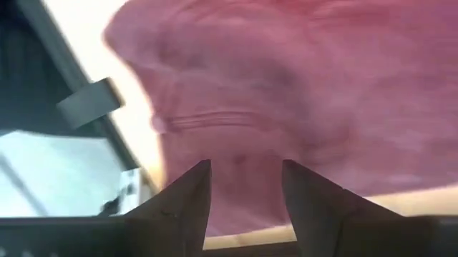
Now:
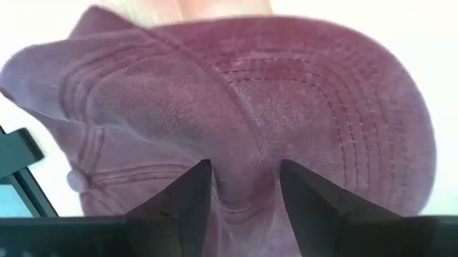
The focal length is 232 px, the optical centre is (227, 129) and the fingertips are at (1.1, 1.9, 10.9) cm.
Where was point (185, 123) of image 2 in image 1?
[267, 65]
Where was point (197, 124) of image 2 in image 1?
[281, 66]
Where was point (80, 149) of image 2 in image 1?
[161, 95]
